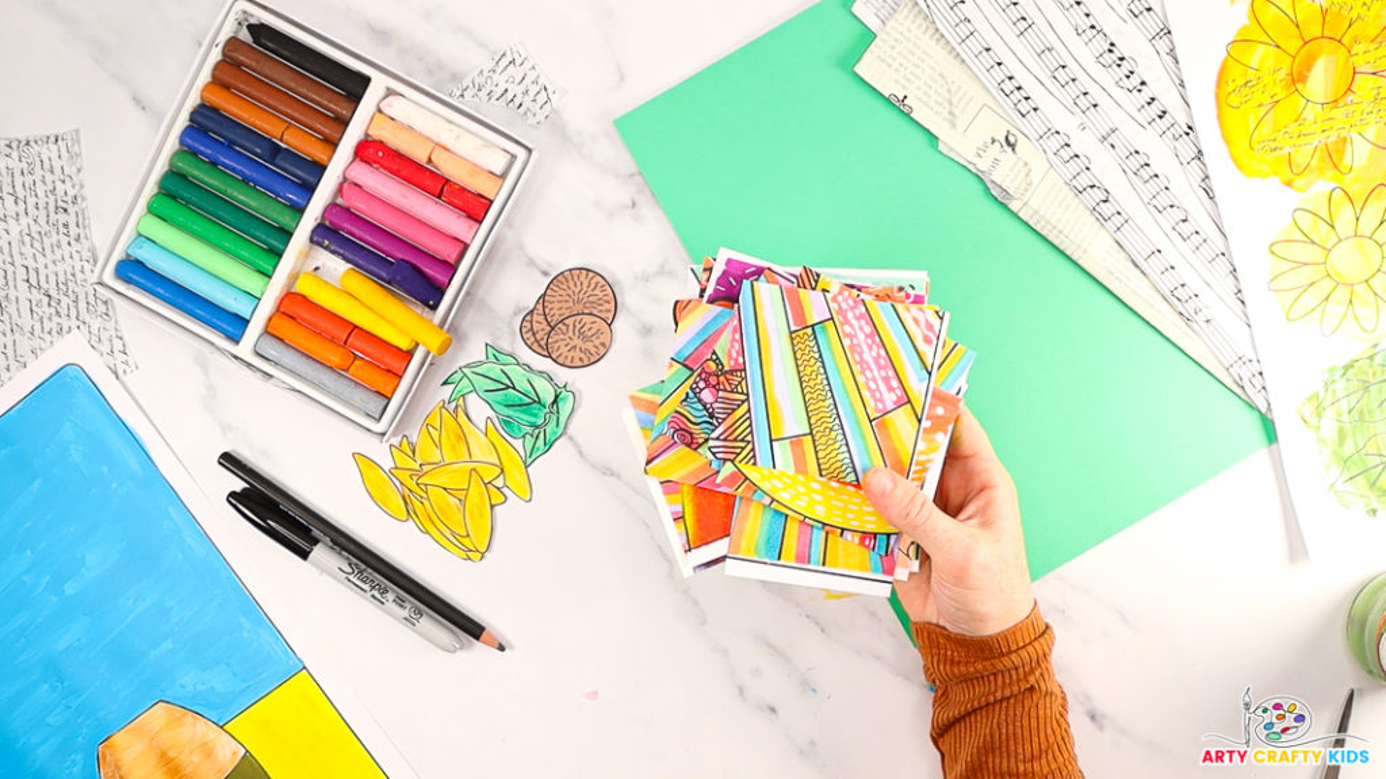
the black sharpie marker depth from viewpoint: 35 cm.
